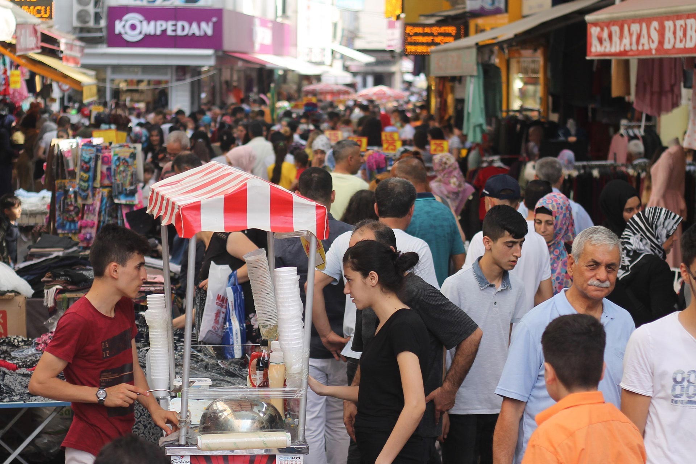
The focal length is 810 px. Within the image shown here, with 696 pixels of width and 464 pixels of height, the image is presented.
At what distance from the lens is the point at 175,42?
30.7m

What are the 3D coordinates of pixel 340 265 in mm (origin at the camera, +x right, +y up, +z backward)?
(-48, -207, -5023)

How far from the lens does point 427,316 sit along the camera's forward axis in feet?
13.1

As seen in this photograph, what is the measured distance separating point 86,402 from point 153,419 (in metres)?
0.31

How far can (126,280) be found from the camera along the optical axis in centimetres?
378

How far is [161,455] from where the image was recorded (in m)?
2.41

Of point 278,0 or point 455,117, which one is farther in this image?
point 278,0

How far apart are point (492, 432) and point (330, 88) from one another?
3536 centimetres

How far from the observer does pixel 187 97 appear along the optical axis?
3216 cm

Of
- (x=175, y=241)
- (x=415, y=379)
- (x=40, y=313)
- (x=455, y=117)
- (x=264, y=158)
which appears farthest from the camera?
(x=455, y=117)

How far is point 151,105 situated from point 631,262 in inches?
1134

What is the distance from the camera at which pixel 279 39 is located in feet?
132

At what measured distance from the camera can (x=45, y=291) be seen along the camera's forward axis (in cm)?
673

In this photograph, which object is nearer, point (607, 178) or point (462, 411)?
point (462, 411)

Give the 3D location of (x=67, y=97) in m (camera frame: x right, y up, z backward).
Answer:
(-10.74, 5.15, -31.12)

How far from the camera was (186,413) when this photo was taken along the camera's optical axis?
3449 millimetres

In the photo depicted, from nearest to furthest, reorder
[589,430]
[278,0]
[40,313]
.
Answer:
1. [589,430]
2. [40,313]
3. [278,0]

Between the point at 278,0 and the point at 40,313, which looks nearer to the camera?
the point at 40,313

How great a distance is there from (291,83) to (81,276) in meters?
48.6

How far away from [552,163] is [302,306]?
436cm

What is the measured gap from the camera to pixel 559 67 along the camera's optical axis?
39.8 ft

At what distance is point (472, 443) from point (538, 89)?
1500 centimetres

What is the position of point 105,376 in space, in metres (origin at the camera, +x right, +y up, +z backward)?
(-1.13, -0.67, -3.80)
